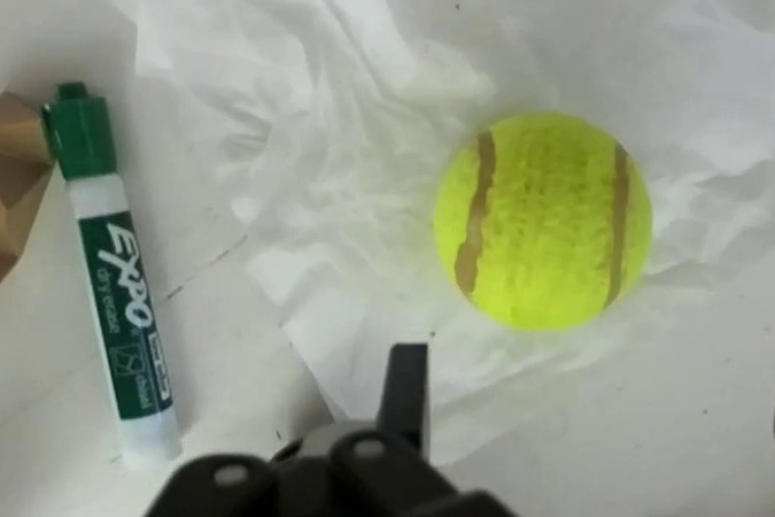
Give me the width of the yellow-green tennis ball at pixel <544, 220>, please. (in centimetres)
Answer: Roughly 5.8 centimetres.
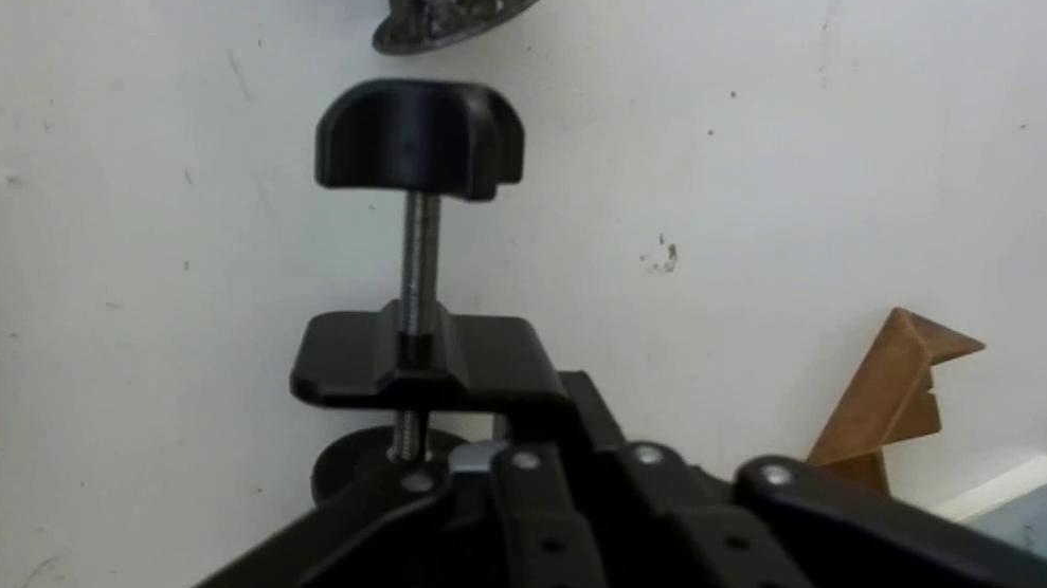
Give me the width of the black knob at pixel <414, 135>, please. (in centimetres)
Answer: Roughly 1.8 centimetres.
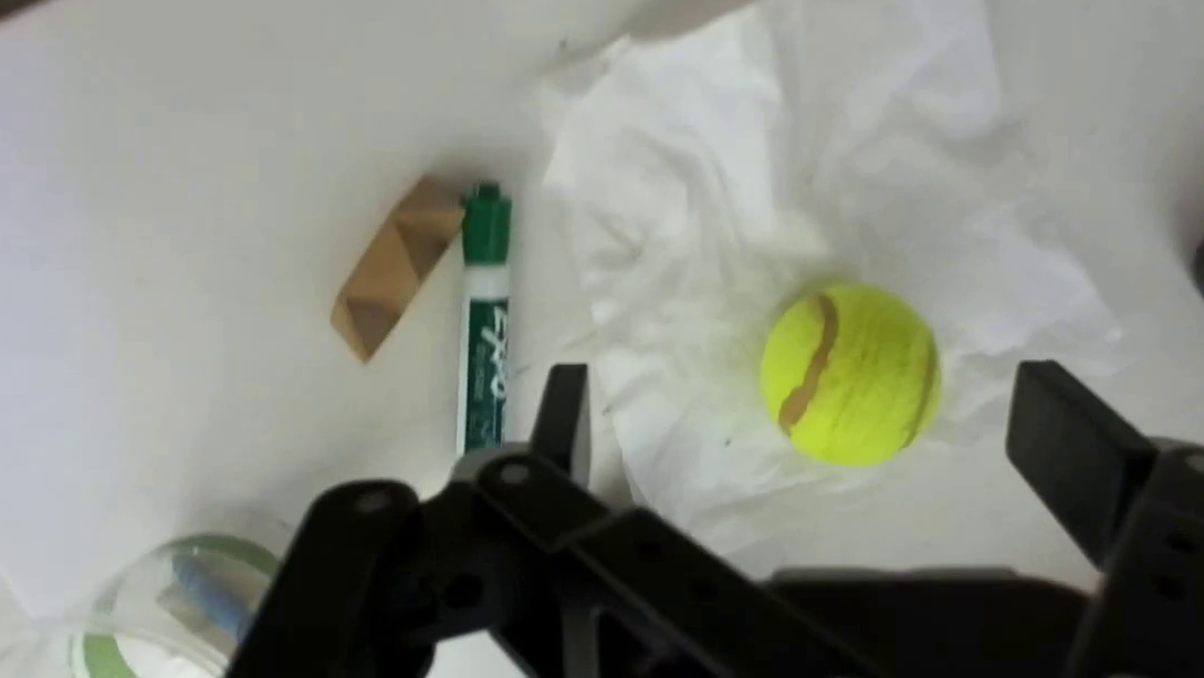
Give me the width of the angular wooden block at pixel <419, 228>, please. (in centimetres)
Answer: Roughly 2.1 centimetres.
